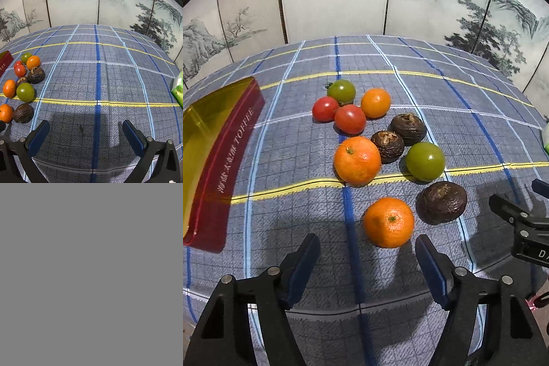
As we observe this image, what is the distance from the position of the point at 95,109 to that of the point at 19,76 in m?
0.202

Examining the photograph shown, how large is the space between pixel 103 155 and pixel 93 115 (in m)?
0.065

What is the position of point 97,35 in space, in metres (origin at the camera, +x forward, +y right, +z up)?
(0.311, 0.027, 0.235)

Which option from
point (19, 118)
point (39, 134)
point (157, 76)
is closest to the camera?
point (39, 134)

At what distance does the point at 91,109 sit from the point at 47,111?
7.4 cm

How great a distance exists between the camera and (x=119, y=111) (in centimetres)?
13.5

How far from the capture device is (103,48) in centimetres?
24.7

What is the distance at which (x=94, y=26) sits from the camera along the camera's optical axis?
1.366 ft

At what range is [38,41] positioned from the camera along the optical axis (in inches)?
11.72

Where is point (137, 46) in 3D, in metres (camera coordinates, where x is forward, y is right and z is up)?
(0.288, 0.194, 0.185)

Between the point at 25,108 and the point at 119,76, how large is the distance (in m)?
0.187

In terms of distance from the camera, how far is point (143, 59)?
0.236 metres

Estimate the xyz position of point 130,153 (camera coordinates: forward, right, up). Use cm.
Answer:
(9.6, 6.1, -9.2)

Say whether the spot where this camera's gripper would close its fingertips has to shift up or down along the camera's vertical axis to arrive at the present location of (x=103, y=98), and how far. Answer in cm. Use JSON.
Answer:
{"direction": "up", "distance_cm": 3.1}

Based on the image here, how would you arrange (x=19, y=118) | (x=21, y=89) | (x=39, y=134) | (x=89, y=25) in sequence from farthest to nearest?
(x=89, y=25)
(x=21, y=89)
(x=19, y=118)
(x=39, y=134)

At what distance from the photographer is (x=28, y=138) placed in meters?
0.057

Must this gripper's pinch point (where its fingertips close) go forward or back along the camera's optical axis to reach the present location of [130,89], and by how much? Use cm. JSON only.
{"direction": "forward", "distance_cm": 3.4}

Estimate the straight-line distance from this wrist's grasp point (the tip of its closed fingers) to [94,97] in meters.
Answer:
0.041

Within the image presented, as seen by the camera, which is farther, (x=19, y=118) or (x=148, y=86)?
(x=148, y=86)

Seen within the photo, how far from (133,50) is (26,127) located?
1.211 feet

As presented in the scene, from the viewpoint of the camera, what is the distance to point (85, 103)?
140mm

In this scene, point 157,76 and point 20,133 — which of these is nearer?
point 20,133

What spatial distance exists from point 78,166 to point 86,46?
0.966ft

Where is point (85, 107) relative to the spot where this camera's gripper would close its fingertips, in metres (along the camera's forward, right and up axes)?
(0.009, -0.002, 0.017)

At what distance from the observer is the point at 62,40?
0.905 ft

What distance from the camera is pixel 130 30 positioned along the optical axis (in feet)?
2.070

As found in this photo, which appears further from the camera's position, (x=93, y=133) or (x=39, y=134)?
(x=93, y=133)
